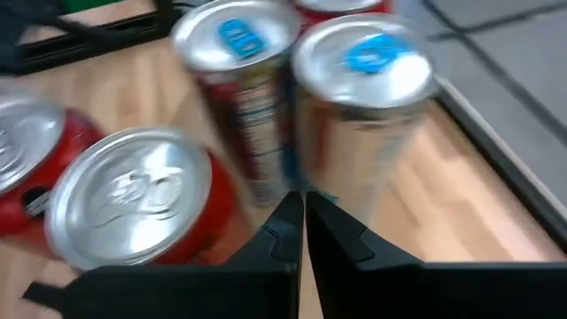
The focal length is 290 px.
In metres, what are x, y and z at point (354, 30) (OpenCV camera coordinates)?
(0.029, -0.050, 0.114)

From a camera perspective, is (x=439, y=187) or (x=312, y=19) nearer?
(x=312, y=19)

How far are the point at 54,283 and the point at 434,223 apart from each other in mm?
468

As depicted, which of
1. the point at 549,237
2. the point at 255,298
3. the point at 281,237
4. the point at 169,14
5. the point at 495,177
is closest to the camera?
the point at 255,298

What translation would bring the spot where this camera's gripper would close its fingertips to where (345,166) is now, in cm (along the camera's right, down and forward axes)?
(1.7, -1.5, 1.4)

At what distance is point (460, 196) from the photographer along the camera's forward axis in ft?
1.195

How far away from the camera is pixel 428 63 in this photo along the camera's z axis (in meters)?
0.103

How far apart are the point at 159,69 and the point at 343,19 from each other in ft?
1.666

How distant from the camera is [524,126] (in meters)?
1.409

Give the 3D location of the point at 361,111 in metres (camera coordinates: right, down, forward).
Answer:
(0.027, -0.015, 0.097)

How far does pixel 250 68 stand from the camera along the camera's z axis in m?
0.109

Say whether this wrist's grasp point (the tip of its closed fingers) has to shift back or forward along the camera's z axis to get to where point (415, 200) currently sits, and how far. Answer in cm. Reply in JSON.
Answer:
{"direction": "forward", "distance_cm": 25.7}

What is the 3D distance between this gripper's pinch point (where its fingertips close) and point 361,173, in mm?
32

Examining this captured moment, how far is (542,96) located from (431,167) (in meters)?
1.629

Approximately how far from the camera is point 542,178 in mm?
1256

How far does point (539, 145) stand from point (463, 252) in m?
1.439

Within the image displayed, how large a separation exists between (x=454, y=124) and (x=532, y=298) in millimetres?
452

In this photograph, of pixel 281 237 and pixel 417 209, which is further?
pixel 417 209

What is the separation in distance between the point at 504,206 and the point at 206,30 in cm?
40.0

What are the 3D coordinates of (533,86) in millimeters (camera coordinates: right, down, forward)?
(1352, -378, 1528)

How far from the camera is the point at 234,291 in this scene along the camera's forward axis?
0.034 meters

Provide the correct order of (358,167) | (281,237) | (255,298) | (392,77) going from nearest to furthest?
(255,298)
(281,237)
(392,77)
(358,167)

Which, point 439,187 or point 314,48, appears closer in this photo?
point 314,48

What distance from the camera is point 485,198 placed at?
36.0 cm

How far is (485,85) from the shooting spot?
1.569m

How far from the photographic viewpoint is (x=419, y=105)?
9.7cm

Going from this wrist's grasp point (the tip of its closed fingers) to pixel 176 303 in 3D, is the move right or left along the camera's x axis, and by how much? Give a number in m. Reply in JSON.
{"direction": "left", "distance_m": 0.023}
